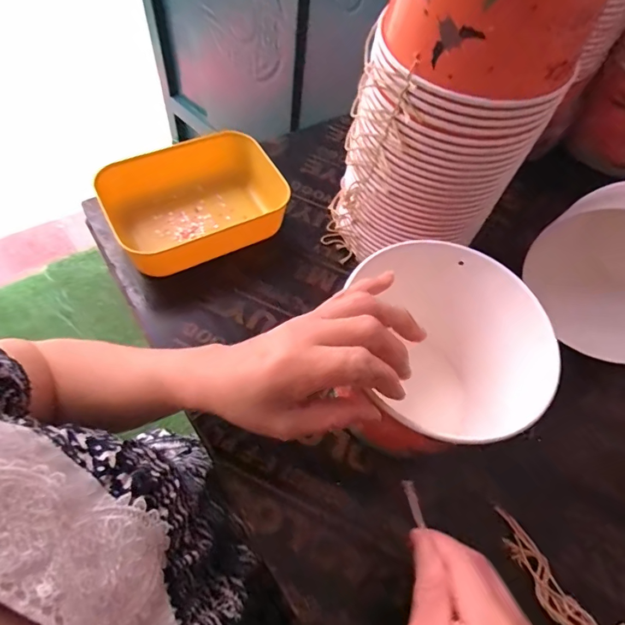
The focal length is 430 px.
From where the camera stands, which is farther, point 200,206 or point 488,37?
point 200,206

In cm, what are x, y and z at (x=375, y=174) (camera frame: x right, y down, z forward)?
(6.1, -13.5, 41.4)

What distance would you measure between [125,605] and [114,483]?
2.65 inches

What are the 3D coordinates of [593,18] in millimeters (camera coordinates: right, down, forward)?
(184, -192, 279)

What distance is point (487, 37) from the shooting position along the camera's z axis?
27.8 cm

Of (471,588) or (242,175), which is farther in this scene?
(242,175)

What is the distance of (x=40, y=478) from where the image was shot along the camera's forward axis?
22.6 cm

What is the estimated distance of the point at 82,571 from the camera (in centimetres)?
21.3

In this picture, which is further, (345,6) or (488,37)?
(345,6)

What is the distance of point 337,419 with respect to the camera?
0.258 meters

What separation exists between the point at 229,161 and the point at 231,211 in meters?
0.064

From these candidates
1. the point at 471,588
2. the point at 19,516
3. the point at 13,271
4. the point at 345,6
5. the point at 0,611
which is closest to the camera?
the point at 0,611

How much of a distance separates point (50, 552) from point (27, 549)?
1.1 centimetres

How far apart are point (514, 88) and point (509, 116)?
29 millimetres

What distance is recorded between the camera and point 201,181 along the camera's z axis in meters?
0.539

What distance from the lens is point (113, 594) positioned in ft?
0.723

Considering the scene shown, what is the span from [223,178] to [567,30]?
38.9 centimetres

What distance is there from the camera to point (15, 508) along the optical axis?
207 mm

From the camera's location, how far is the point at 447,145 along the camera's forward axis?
0.360 meters

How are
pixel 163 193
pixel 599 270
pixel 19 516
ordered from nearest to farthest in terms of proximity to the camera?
pixel 19 516 < pixel 599 270 < pixel 163 193

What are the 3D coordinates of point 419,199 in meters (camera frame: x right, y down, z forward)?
(0.105, -0.111, 0.418)

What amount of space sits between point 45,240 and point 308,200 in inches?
53.39

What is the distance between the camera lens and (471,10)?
27.2 centimetres
